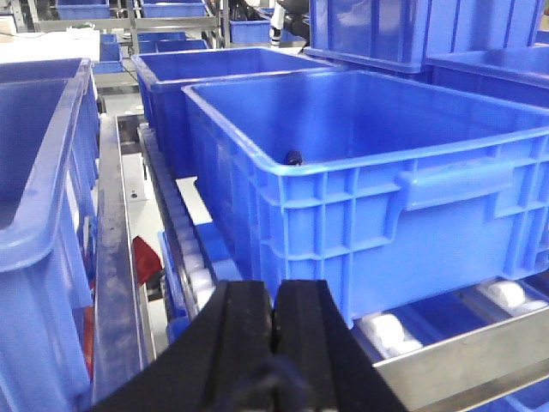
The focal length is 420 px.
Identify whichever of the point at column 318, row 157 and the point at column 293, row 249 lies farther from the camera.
the point at column 318, row 157
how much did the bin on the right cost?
can't tell from the photo.
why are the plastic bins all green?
they're not green, the bins are blue.
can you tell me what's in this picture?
several blue plastic bins sit on and around metal-railed conveyor tracks, with a dark gripper poking in at the bottom of the view.
